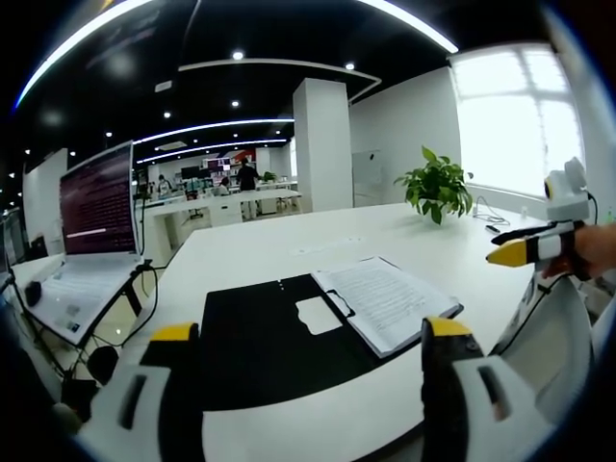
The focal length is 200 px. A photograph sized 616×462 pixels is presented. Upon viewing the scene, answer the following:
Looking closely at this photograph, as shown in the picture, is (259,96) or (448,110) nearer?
(448,110)

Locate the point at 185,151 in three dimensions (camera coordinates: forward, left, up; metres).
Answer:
(5.497, 4.202, 2.654)

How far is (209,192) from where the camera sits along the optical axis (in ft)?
10.46

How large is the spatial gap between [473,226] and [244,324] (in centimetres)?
110.5

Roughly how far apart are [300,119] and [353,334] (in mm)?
3324

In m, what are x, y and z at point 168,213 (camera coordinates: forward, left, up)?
(2.077, 1.764, 0.216)

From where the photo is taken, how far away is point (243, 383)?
21.1 centimetres

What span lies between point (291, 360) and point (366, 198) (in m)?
3.96

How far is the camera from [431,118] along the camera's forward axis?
2182 millimetres

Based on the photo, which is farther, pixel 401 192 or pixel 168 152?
pixel 168 152

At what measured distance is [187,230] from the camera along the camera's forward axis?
384.1 cm

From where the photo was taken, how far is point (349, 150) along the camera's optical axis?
121.25 inches

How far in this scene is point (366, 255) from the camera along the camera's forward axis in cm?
61.5

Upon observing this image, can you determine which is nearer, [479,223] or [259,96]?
[479,223]

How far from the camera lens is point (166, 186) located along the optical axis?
4.83 metres

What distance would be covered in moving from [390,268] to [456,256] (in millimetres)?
267

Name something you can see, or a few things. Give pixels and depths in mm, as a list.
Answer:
- potted plant (438, 184): 791 mm

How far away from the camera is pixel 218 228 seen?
3.484 feet
